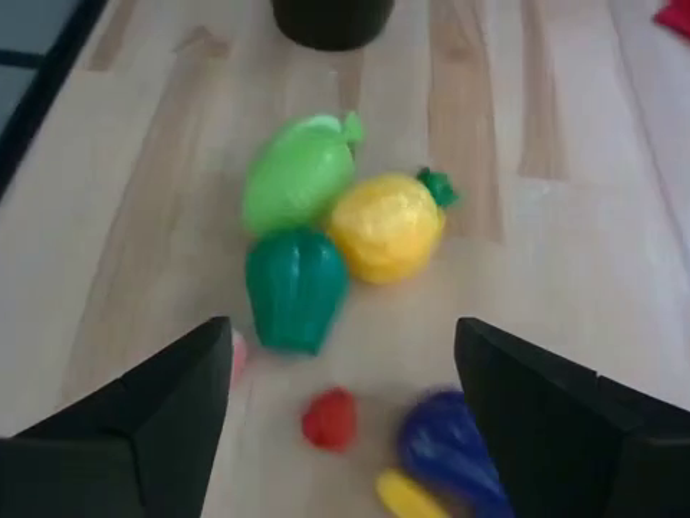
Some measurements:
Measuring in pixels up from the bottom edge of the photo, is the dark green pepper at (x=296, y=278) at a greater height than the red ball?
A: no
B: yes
B
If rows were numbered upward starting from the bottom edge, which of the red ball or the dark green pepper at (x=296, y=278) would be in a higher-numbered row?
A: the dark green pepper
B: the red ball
A
